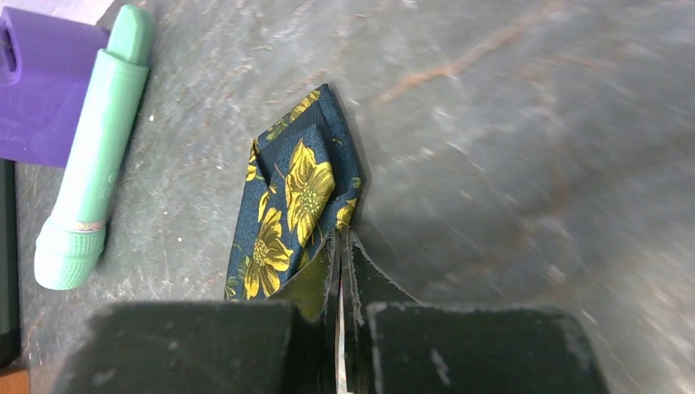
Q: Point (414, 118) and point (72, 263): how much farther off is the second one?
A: around 14.9cm
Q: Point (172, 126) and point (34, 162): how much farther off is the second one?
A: around 4.7cm
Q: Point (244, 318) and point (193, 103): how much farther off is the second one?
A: around 19.6cm
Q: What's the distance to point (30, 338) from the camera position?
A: around 45.2cm
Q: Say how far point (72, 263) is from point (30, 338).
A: around 27.7cm
